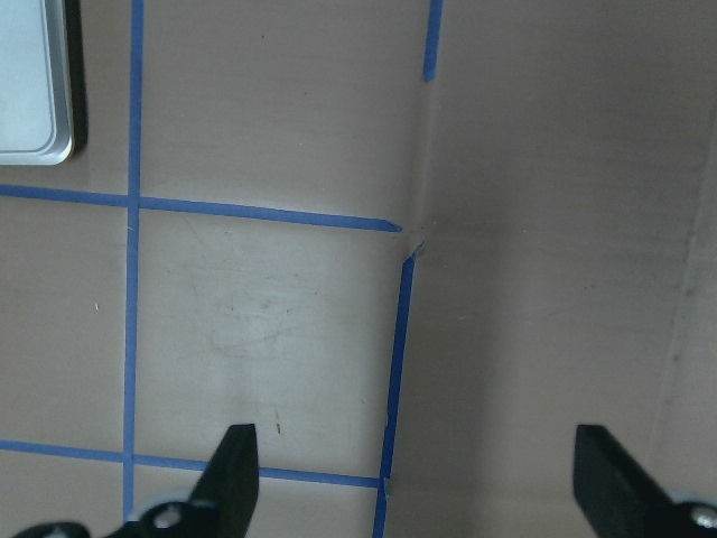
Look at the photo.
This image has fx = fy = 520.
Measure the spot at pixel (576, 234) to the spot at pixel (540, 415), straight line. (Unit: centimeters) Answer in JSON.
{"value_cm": 16.6}
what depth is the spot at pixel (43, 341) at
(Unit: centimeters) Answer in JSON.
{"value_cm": 46.4}
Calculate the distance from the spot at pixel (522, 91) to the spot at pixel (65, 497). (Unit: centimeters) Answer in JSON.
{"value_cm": 55.2}
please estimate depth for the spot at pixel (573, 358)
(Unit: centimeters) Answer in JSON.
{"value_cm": 46.5}
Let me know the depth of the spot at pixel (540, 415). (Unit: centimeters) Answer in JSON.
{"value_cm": 47.6}
